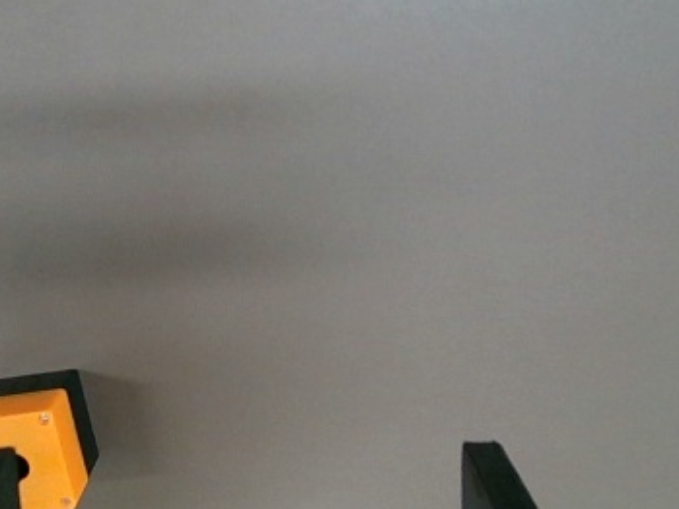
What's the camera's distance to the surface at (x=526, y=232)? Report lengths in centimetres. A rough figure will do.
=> 55 cm
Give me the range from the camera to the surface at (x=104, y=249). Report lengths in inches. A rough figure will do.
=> 21 in
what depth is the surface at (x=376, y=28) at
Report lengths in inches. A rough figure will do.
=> 19 in
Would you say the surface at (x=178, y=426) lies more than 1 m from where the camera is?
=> No
